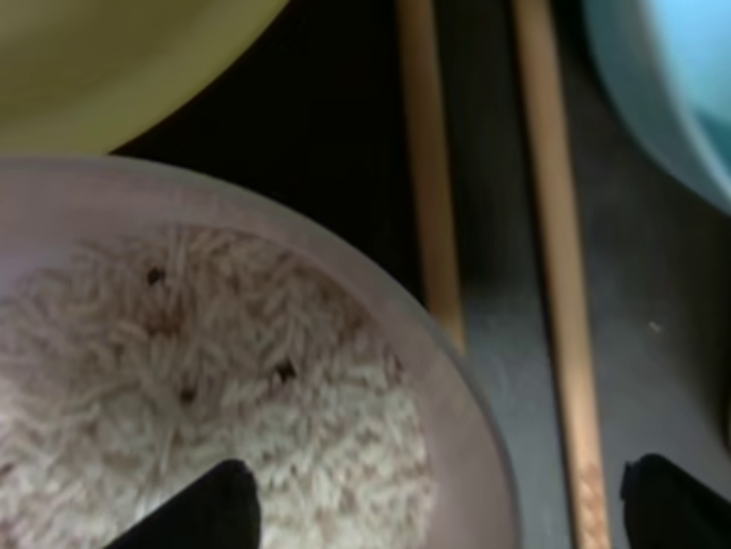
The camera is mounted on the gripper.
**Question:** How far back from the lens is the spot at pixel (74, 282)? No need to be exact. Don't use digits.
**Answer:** twelve centimetres

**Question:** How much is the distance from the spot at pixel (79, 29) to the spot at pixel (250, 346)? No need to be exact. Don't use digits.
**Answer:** six centimetres

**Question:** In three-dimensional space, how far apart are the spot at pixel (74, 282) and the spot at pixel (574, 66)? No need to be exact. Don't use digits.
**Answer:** ten centimetres

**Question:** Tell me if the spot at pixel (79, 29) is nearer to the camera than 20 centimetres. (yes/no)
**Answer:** yes

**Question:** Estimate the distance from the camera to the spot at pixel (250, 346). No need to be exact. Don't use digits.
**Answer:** twelve centimetres

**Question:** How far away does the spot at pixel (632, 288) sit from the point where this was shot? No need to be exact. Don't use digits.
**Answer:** thirteen centimetres

